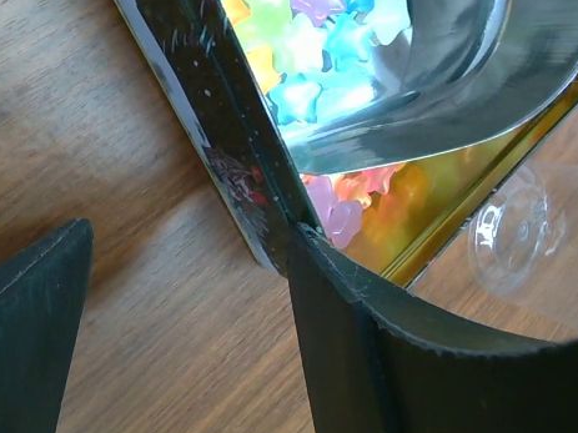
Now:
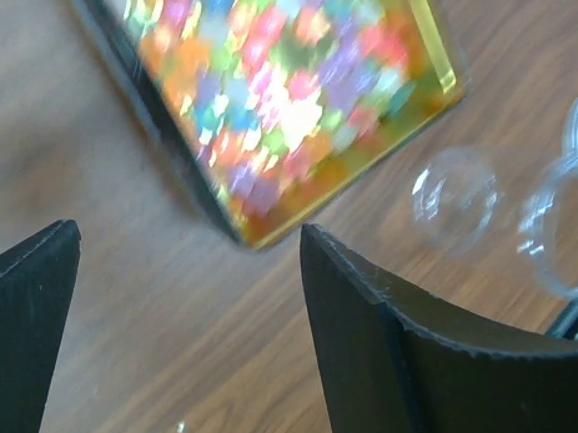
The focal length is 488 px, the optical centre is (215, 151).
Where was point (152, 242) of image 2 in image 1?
[160, 272]
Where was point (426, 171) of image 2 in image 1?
hidden
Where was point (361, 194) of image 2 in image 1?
hidden
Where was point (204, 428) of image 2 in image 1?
out of view
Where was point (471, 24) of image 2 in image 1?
hidden
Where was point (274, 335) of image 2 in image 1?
[303, 400]
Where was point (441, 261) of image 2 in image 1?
[488, 300]
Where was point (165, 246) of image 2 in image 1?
[178, 278]
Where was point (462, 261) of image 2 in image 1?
[507, 300]
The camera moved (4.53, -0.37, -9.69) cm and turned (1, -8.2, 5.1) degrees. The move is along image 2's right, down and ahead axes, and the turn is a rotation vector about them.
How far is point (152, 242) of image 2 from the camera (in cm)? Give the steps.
Same point in image 1: (160, 272)
Lens distortion: small
Without the rotation = (160, 272) rotated by (-1, 8.2, -5.1) degrees = (241, 282)
Parallax in x = 241 − 152 = 89 px
Pixels from centre = 241 − 215 = 26 px
Depth = (focal length × move right − pixels from centre × move ahead) / parallax = (488 × 4.53 − 26 × (-9.69)) / 89 = (2210.64 − (-251.94)) / 89 = 2462.58 / 89 = 27.7 cm
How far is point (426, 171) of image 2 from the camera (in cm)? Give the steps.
Same point in image 1: hidden, so can't triangulate
Depth ≈ 35.0 cm
